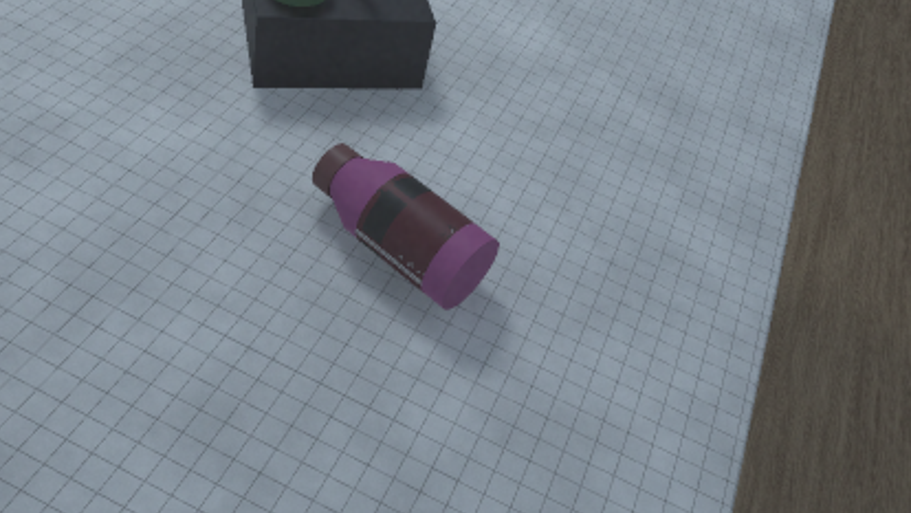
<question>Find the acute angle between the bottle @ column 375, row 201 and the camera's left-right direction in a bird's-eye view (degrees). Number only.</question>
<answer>40</answer>
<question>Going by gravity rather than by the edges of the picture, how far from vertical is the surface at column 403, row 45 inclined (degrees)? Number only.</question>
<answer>0</answer>
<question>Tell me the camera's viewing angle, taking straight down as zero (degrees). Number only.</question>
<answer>42</answer>
